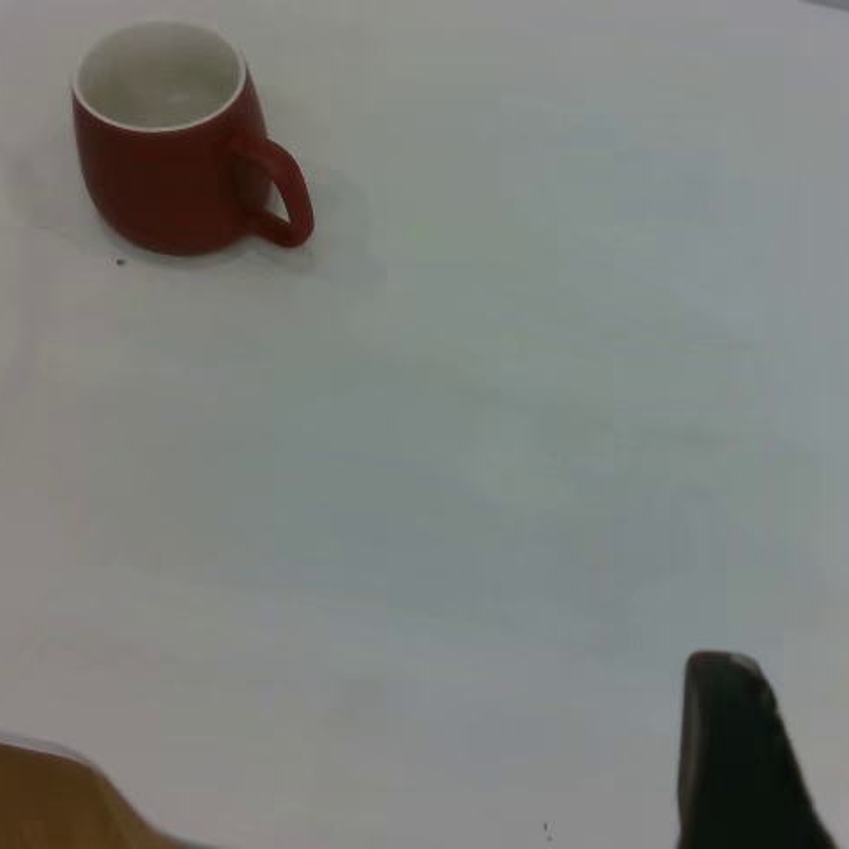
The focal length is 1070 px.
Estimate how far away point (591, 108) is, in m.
0.67
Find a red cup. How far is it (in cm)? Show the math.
Pixel: (179, 163)
Edge pixels: (93, 195), (260, 111)
Apparent size = sqrt((260 - 93)^2 + (195 - 111)^2) = 187 px
Real size ≈ 9.6 cm
Distance = focal length * real size / apparent size = 1070 * 9.6 / 187 = 54.9 cm
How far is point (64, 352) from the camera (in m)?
0.55
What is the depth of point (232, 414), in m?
0.54
